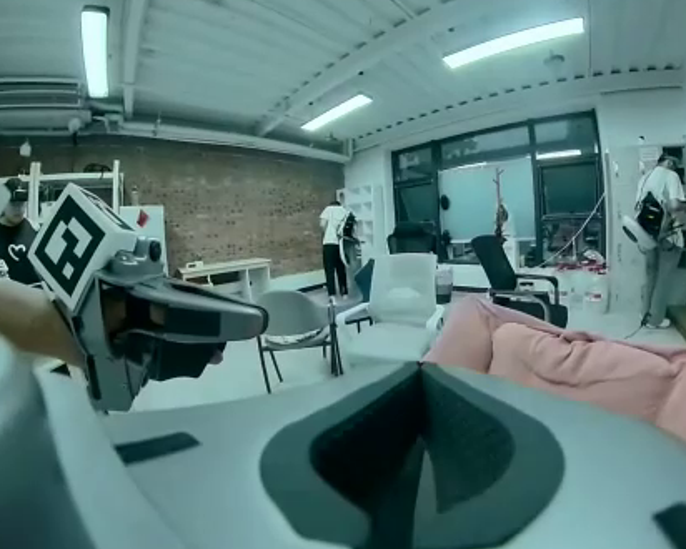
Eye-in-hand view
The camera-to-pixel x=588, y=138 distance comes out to 197 centimetres.
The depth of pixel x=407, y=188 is 442 centimetres.
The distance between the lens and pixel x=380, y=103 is 320 centimetres.
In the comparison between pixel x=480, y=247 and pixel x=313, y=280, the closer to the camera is pixel x=480, y=247.
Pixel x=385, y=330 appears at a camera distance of 160 centimetres.
